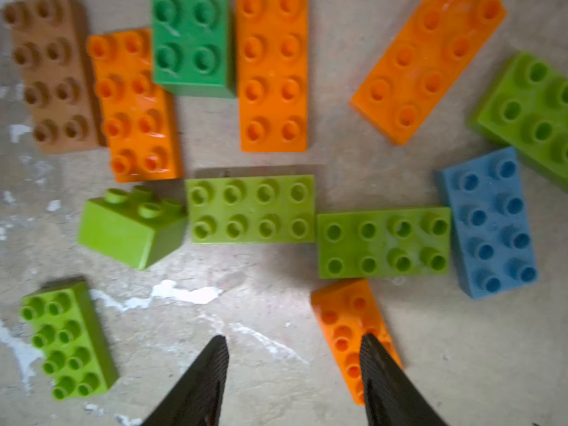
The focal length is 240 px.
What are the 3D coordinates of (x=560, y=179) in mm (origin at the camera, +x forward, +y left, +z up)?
(106, -128, 15)

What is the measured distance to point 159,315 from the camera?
0.15 m

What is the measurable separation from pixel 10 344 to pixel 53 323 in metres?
0.05

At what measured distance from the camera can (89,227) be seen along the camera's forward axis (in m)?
0.11

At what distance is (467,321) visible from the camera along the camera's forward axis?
0.423ft

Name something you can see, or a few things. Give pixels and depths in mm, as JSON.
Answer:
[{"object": "brown brick", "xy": [50, 74], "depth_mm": 119}, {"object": "blue brick", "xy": [488, 224], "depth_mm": 110}, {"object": "orange brick", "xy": [346, 320], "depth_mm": 123}, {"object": "dark green brick", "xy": [192, 44], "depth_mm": 101}]

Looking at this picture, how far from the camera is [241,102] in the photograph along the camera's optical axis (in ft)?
0.36

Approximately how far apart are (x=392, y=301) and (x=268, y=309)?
7.0cm

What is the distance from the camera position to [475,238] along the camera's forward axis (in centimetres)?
11.2

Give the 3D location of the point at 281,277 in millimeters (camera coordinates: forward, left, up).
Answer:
(135, 1, -34)

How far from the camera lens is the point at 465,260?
0.11m

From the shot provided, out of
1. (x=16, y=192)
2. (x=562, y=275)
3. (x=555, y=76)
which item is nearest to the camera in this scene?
(x=555, y=76)

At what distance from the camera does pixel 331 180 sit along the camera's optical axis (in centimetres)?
12.4

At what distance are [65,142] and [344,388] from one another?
7.79 inches

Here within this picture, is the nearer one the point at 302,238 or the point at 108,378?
the point at 302,238

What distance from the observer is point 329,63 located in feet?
0.37

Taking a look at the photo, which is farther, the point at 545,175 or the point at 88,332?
the point at 88,332

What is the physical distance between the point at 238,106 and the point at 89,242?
8.7cm
